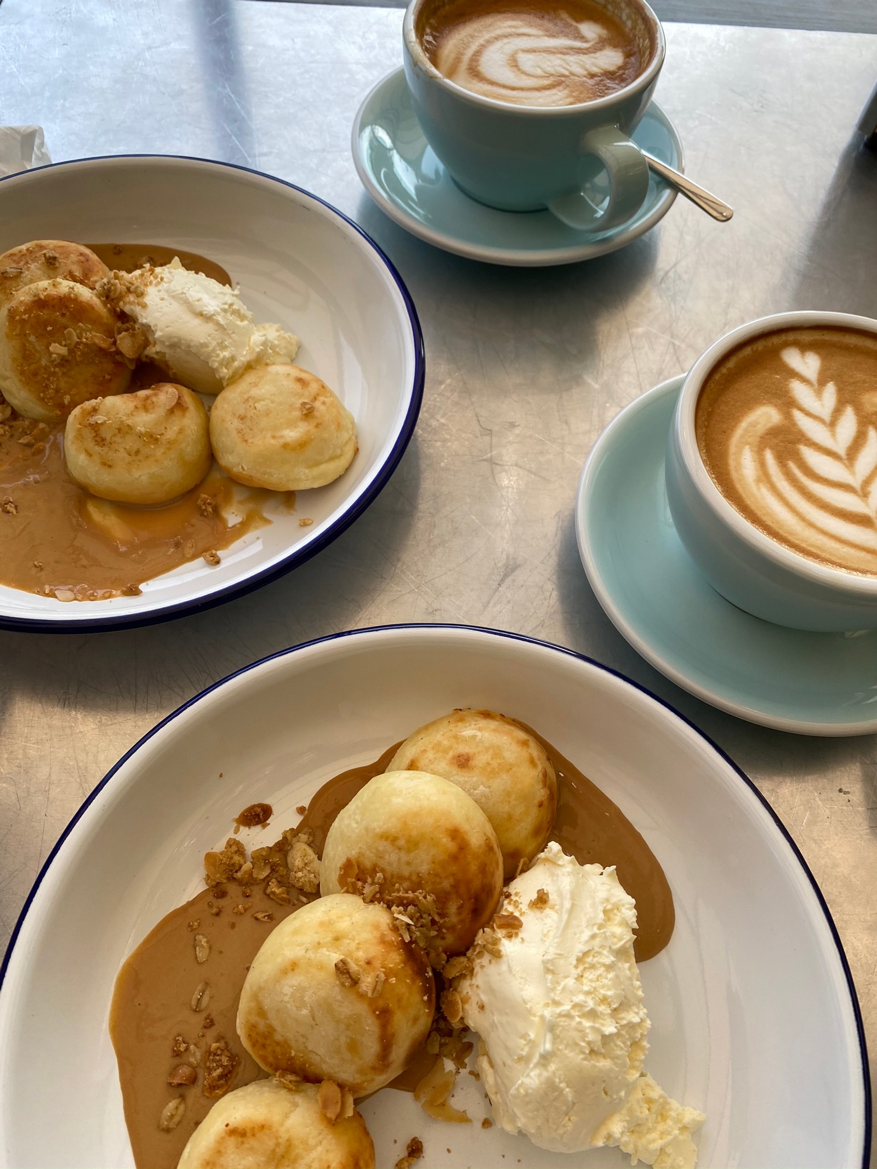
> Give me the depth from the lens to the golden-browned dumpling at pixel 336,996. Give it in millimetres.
314 millimetres
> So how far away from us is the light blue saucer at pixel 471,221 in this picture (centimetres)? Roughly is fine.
48 centimetres
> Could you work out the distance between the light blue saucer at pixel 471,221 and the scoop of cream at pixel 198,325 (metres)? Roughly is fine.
0.13 metres
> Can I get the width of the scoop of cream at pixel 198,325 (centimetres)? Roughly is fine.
4 centimetres
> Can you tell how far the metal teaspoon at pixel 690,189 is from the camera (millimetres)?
449 millimetres
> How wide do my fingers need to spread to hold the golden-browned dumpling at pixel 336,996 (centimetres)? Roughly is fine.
6 centimetres
